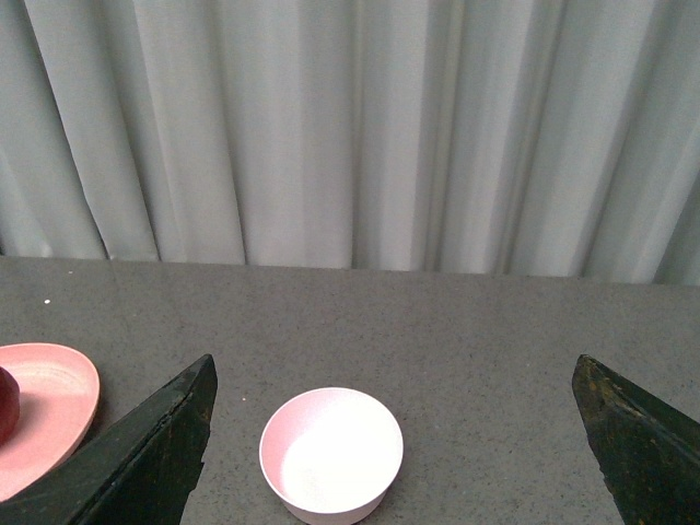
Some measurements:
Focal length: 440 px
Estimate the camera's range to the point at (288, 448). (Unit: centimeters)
Roughly 41.0 cm.
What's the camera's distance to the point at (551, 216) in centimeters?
Roughly 66.7 cm.
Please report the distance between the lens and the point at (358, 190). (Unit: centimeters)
Roughly 66.1 cm.
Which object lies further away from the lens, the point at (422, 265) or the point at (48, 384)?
The point at (422, 265).
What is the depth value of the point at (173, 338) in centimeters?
Roughly 55.0 cm.
